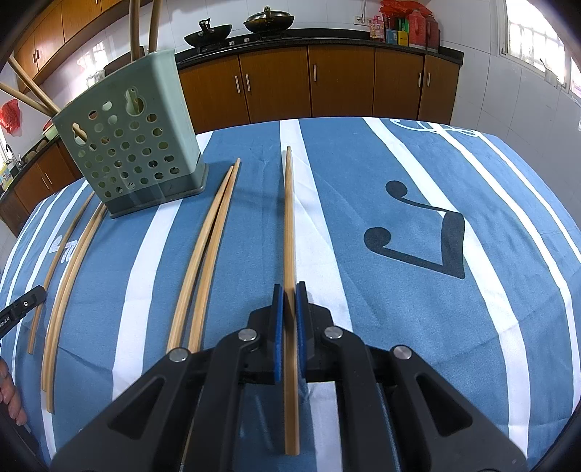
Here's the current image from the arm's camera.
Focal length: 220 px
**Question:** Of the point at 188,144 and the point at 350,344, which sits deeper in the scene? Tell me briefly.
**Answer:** The point at 188,144 is more distant.

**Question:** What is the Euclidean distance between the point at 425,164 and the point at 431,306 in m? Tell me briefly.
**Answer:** They're about 0.178 m apart.

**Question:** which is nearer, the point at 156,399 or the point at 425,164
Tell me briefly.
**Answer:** That would be the point at 156,399.

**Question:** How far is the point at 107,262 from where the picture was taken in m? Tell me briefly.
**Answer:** 0.159 m.

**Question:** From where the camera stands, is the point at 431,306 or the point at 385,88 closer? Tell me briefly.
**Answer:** The point at 431,306.

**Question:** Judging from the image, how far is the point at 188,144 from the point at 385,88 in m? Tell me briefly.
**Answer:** Looks like 1.453 m.

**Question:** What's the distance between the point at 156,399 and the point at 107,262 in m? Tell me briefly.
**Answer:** My estimate is 0.177 m.

